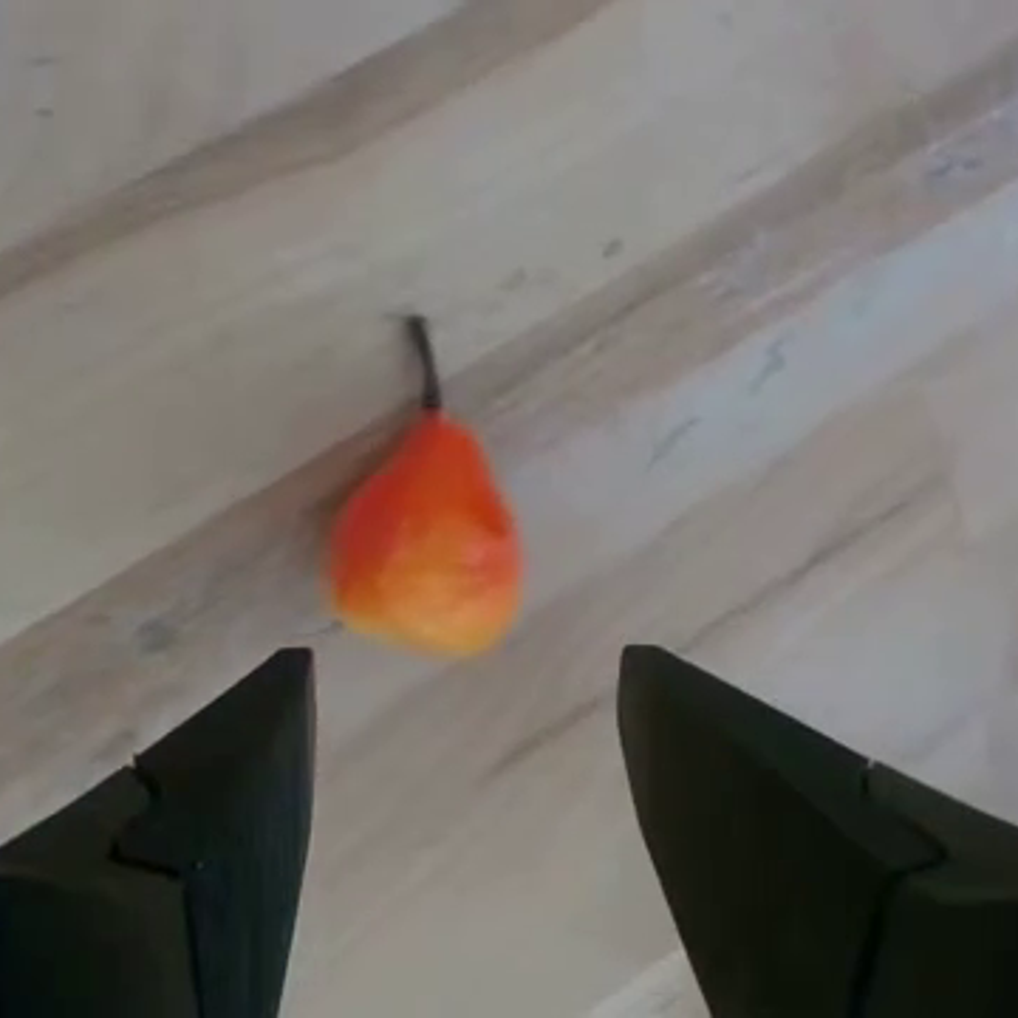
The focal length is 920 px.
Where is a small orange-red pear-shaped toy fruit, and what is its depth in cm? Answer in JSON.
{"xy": [428, 544], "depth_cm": 12.6}
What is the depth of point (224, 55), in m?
0.124
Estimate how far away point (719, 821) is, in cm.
8.0
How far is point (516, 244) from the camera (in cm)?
14.5
